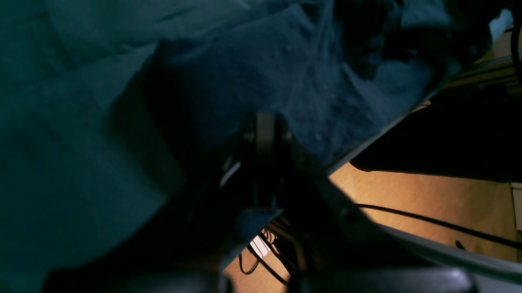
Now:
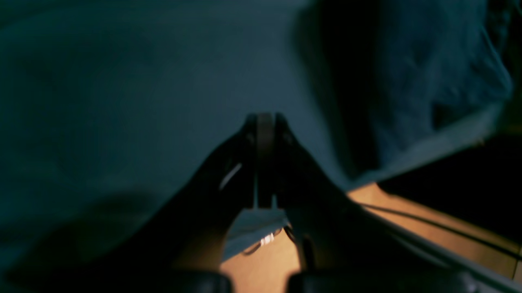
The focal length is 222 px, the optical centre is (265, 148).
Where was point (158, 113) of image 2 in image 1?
[50, 199]
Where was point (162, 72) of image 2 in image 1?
[41, 156]
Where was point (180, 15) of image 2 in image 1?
[43, 94]
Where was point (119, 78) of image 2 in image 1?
out of view
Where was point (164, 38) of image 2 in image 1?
[32, 122]
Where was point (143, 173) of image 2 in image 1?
[52, 265]
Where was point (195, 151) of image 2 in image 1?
[104, 223]
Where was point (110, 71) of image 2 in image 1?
out of view
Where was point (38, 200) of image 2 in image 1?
out of view
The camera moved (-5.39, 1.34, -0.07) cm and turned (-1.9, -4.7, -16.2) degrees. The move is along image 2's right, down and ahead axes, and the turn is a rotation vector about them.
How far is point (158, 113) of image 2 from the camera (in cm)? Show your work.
In image 1: (50, 199)
Lens distortion: small
With the camera's turn undone = (50, 199) rotated by (1.9, 4.7, 16.2) degrees = (79, 133)
Disparity in x = 79 - 158 = -79 px
Pixels from centre = 79 - 265 = -186 px
Depth = (focal length × move right - pixels from centre × move ahead) / disparity = (222 × (-5.39) - (-186) × (-0.07)) / (-79) = (-1196.58 - 13.02) / (-79) = -1209.6 / (-79) = 15.3 cm
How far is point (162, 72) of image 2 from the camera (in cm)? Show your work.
In image 1: (41, 156)
Lens distortion: small
With the camera's turn undone = (41, 156) rotated by (1.9, 4.7, 16.2) degrees = (81, 92)
Disparity in x = 81 - 162 = -81 px
Pixels from centre = 81 - 265 = -184 px
Depth = (focal length × move right - pixels from centre × move ahead) / disparity = (222 × (-5.39) - (-184) × (-0.07)) / (-81) = (-1196.58 - 12.88) / (-81) = -1209.46 / (-81) = 14.9 cm
